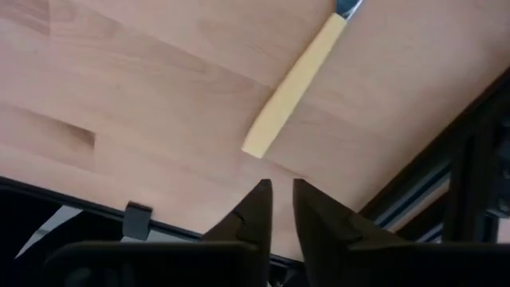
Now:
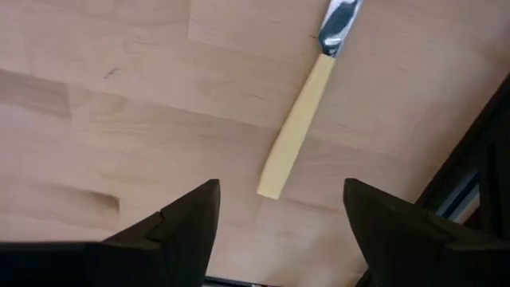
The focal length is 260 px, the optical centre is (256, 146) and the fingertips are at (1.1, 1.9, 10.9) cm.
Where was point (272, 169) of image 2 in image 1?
[260, 127]
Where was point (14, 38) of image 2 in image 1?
out of view
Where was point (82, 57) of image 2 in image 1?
out of view
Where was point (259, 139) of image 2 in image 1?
[251, 95]
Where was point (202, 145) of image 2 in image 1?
[193, 92]
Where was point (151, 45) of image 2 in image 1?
out of view
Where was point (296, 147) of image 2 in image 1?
[288, 109]
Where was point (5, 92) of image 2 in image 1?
out of view
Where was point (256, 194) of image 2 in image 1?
[241, 150]
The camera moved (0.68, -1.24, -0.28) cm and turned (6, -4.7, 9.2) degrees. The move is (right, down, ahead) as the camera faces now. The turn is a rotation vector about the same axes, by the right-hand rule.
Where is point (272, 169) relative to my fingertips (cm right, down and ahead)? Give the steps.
Match in image 1: (260, 127)
Lens distortion: small
Corrected for the turn = (260, 127) rotated by (-6, 4.7, -9.2) degrees = (280, 152)
Parallax in y = 152 - 169 = -17 px
Pixels from centre = 152 - 146 = 6 px
Depth = (focal length * move down - pixels from centre * move ahead) / parallax = (260 * (-1.24) - 6 * (-0.28)) / (-17) = (-322.4 - (-1.68)) / (-17) = -320.72 / (-17) = 18.9 cm
Right of the camera = (x - centre x) * depth / focal length = (272 - 256) * 18.9 / 260 = 1.2 cm
Down from the camera = (y - centre y) * depth / focal length = (169 - 146) * 18.9 / 260 = 1.7 cm
Offset = (right, down, depth) - fingertips = (1.2, 1.7, 18.9) - (1.1, 1.9, 10.9) = (0.1, -0.2, 8.0) cm
Between the fingers? no
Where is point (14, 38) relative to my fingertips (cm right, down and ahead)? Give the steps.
Match in image 1: out of view, so can't triangulate
Depth: about 16.0 cm
Right of the camera = (x - centre x) * depth / focal length = (14 - 256) * 16.0 / 260 = -14.9 cm
Down from the camera = (y - centre y) * depth / focal length = (38 - 146) * 16.0 / 260 = -6.6 cm
Offset = (right, down, depth) - fingertips = (-14.9, -6.6, 16.0) - (1.1, 1.9, 10.9) = (-16.0, -8.5, 5.1) cm
Between the fingers? no
